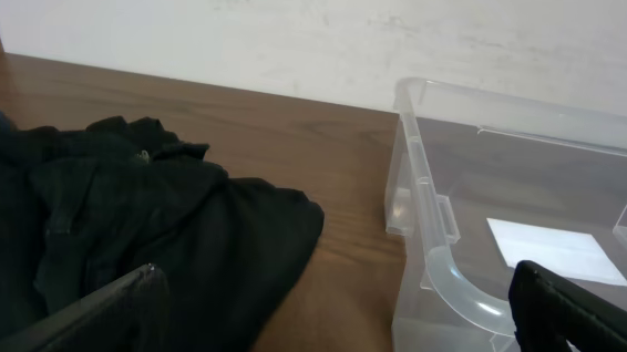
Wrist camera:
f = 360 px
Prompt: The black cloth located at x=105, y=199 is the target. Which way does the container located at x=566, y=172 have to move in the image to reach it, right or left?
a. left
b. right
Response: a. left

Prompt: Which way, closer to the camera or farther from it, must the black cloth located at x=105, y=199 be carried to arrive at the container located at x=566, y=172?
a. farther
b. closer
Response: a. farther

